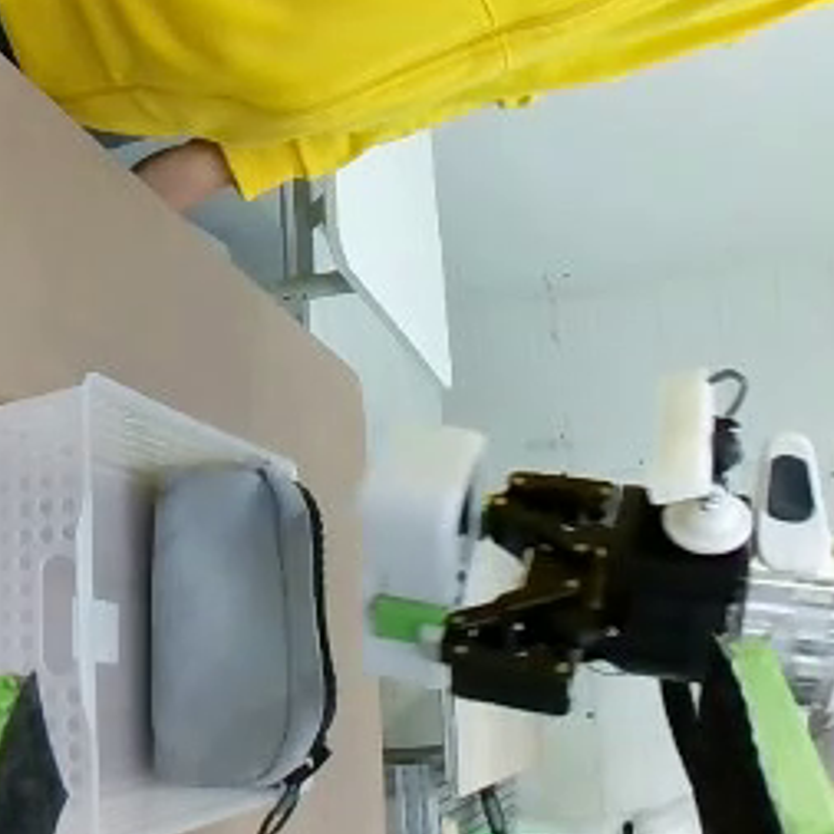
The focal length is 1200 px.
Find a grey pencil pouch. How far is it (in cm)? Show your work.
Pixel: (242, 667)
Opposite edges: (243, 466), (243, 786)
Size in pixels = 786 - 466 = 320 px
Real size ~ 18.5 cm
Depth = focal length * real size / size in pixels = 1200 * 18.5 / 320 = 69.4 cm
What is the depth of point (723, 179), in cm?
291.8
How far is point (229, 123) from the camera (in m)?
0.798
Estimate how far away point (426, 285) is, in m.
1.732
